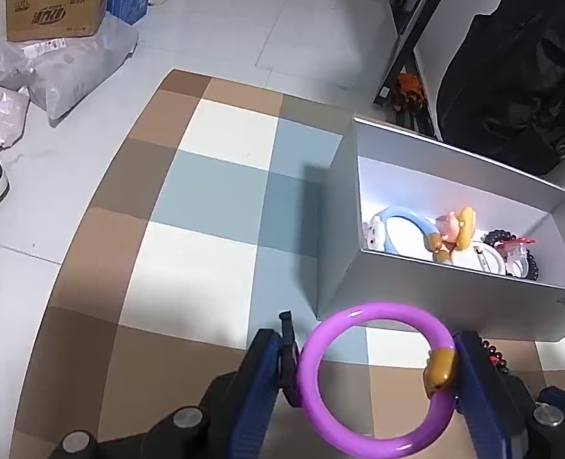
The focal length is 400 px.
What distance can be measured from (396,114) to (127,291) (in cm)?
110.2

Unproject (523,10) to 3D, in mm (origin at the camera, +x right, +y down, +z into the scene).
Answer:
(333, -332, 438)

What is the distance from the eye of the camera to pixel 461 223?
24.5 cm

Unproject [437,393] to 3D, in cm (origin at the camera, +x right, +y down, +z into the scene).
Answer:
(4.4, 4.9, 10.3)

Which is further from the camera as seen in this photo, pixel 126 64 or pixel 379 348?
pixel 126 64

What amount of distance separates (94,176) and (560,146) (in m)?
0.843

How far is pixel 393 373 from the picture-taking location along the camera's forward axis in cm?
19.3

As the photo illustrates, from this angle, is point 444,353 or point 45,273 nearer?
point 444,353

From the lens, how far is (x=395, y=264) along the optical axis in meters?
0.163

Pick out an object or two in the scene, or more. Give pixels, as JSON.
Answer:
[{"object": "purple bangle", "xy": [378, 378]}]

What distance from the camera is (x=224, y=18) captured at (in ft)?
4.341

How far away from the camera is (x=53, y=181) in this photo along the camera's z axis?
73.0 centimetres

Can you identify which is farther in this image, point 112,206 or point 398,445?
point 112,206

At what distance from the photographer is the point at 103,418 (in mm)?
147

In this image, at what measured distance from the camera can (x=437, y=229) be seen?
263mm

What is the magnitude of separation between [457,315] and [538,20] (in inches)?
18.33

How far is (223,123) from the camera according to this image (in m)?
0.284

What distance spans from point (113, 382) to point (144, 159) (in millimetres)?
141
